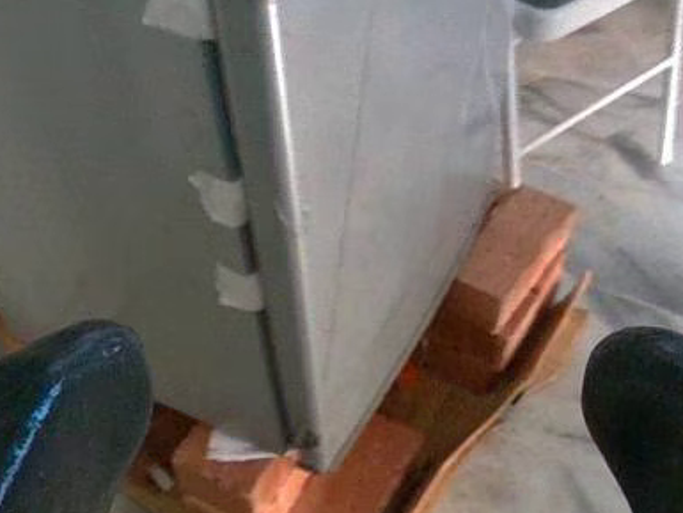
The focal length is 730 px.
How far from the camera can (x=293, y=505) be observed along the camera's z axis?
795 mm

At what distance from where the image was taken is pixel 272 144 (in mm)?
396

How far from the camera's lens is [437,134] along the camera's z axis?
2.067 feet

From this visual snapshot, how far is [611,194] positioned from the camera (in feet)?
4.203

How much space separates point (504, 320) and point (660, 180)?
58.9cm

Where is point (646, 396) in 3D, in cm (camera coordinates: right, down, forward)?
(3.7, 1.7, 8.9)

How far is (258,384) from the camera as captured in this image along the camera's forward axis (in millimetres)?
581

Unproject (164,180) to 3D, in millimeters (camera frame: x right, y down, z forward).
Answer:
(-111, -47, 452)

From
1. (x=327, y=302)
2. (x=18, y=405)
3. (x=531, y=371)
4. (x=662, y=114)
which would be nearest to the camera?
(x=18, y=405)

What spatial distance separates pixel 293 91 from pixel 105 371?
1.055 feet

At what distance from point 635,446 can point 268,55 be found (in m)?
0.305

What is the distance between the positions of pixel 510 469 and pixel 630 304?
1.166 feet

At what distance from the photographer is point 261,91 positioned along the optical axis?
1.220 feet

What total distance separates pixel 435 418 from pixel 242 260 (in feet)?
1.794

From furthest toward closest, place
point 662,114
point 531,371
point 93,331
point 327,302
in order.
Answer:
point 662,114
point 531,371
point 327,302
point 93,331

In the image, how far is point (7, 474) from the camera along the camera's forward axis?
0.203 feet

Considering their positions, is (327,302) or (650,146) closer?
(327,302)

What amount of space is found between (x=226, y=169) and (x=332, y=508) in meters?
0.508

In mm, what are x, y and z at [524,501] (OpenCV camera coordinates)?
(224, 301, 870)

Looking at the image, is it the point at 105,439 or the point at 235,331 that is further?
the point at 235,331

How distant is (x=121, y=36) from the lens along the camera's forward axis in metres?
0.384

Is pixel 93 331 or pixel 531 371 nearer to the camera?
pixel 93 331

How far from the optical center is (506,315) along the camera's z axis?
89.2 centimetres
